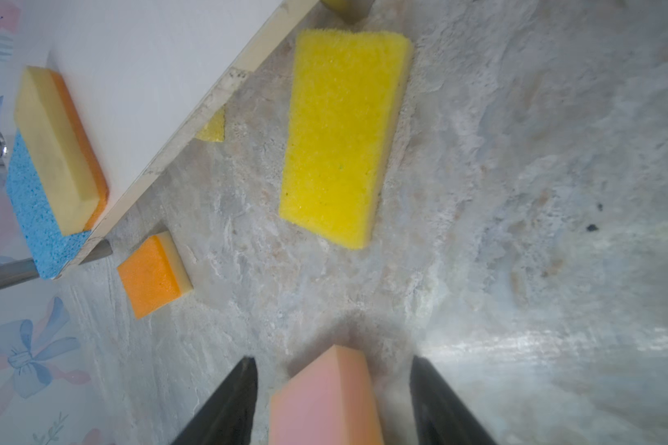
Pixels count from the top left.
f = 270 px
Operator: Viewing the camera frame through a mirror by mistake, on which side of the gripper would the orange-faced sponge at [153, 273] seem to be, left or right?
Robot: right
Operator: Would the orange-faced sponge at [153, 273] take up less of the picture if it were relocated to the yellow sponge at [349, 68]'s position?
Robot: no
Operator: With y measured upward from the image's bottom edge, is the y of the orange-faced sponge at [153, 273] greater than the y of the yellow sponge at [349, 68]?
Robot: no
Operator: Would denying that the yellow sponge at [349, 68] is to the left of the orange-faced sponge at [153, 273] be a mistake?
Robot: no
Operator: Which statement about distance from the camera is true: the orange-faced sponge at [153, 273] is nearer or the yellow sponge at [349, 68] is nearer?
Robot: the yellow sponge is nearer
